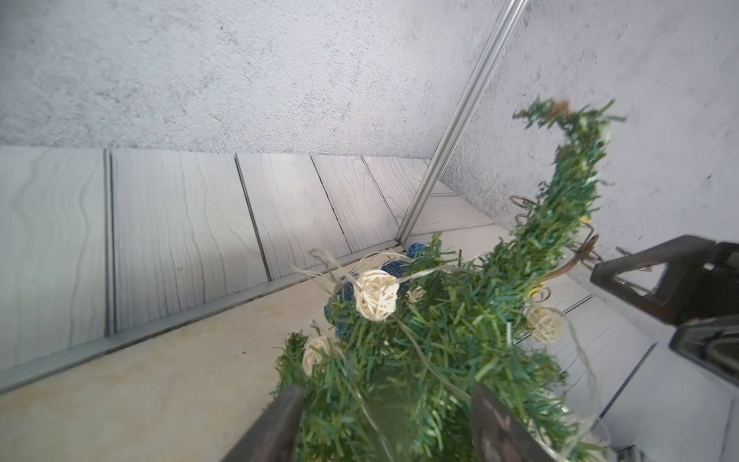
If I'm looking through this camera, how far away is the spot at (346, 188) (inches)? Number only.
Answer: 21.5
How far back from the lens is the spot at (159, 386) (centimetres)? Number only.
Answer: 33.6
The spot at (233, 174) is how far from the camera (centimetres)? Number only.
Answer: 36.5
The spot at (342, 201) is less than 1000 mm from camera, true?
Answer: yes
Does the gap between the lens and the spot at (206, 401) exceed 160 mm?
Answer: yes
